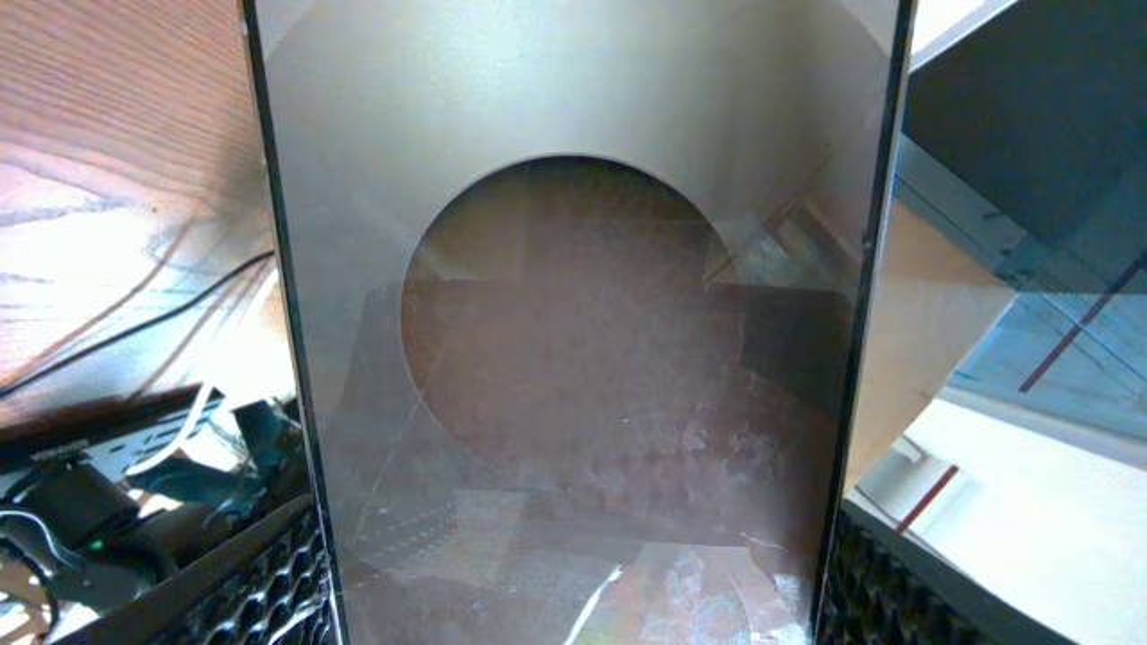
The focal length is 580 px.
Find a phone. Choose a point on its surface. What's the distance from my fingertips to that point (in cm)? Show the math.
Where the fingertips would meet: pixel (572, 529), depth ≈ 9.5 cm
Phone: pixel (579, 176), depth ≈ 7.4 cm
Ahead = object depth - fingertip depth = 7.4 - 9.5 = -2.1 cm
Right of the fingertips ≈ 0.1 cm
Down from the fingertips ≈ -5.2 cm
Distance = √(ahead² + right² + down²) = √((-2.1)² + 0.1² + (-5.2)²) = 5.6 cm
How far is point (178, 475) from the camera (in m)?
0.548
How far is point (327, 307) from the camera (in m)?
0.079
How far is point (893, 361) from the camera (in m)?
0.906
